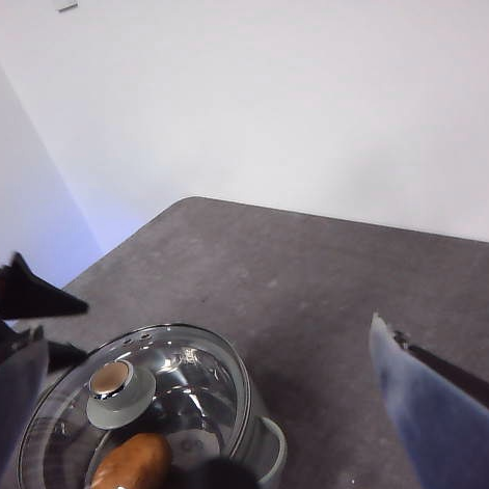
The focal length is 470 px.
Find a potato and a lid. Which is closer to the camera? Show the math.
Potato: pixel (136, 467), depth: about 45.6 cm
Lid: pixel (173, 381), depth: about 55.3 cm
Depths: 45.6 < 55.3
Closer: potato
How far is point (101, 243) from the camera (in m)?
1.722
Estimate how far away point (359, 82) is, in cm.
69.3
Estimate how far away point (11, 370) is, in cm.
10.3
